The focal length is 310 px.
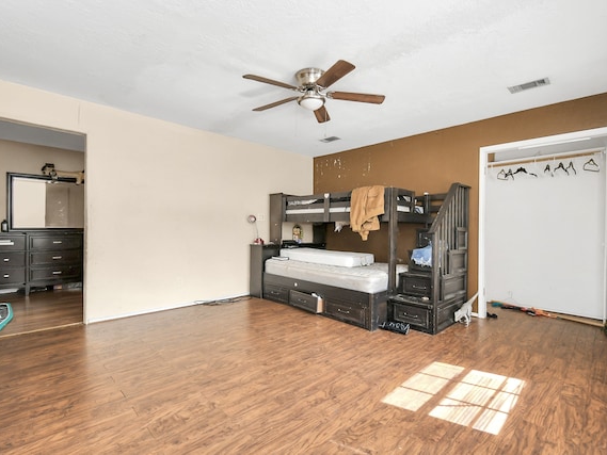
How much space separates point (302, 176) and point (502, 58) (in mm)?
3985

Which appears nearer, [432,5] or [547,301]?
[432,5]

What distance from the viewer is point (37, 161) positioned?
5463 mm

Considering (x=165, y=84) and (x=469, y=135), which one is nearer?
(x=165, y=84)

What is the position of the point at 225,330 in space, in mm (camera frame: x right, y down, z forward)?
(-877, 1163, 3530)

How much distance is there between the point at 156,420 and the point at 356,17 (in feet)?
9.59

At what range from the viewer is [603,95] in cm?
342

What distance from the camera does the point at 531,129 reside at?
3856 millimetres

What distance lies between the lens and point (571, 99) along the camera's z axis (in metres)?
3.59

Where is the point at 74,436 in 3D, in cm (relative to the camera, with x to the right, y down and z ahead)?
(-127, 116, 173)

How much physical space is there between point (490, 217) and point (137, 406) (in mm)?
5148

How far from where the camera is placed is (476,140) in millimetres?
4266

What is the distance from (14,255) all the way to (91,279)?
251 cm

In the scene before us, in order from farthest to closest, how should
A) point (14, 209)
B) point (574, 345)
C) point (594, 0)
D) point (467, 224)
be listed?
point (14, 209) > point (467, 224) > point (574, 345) > point (594, 0)

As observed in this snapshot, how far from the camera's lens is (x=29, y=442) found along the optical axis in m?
1.67

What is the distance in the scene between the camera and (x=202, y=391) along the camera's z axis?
2229mm

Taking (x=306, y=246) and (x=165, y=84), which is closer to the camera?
(x=165, y=84)

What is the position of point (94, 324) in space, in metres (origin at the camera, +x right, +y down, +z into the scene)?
(-2.49, 1.15, 3.72)

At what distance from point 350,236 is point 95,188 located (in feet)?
13.2

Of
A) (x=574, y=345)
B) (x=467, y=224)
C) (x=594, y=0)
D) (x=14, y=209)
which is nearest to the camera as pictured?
(x=594, y=0)

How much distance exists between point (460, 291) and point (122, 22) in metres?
4.47

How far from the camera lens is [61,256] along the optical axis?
5506 mm

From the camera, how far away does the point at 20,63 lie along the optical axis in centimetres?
283
